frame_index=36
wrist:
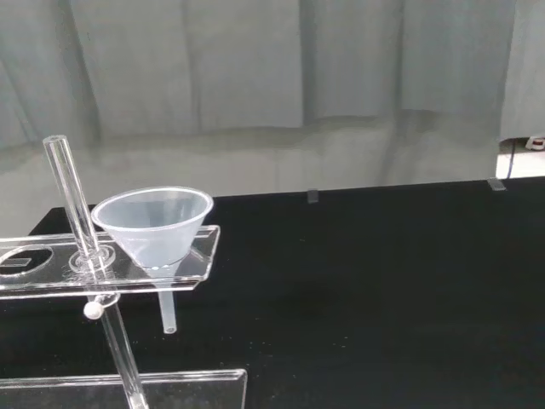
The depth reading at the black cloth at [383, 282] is 65.3cm.
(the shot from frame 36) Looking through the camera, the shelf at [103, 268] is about 39.8cm away.
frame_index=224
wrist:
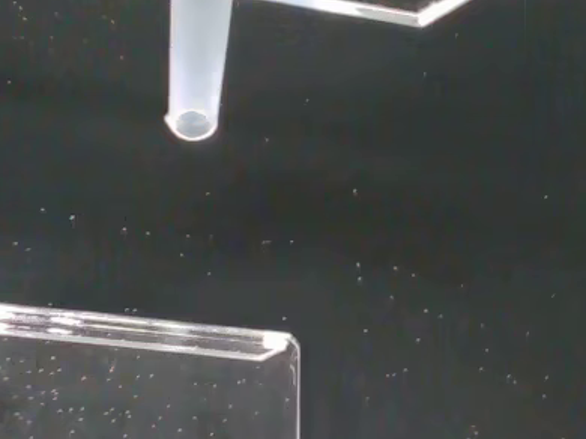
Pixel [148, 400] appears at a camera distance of 27.5cm.
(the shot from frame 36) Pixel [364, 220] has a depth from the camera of 79.1cm.
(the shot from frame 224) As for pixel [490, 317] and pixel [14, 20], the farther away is pixel [14, 20].
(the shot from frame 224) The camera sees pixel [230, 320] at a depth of 30.4cm.
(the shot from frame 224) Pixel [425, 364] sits 30.4cm from the camera.
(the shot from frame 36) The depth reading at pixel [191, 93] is 115.0cm.
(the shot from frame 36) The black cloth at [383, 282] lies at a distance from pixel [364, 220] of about 15.6cm.
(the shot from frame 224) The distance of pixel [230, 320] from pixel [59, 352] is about 5.5cm.
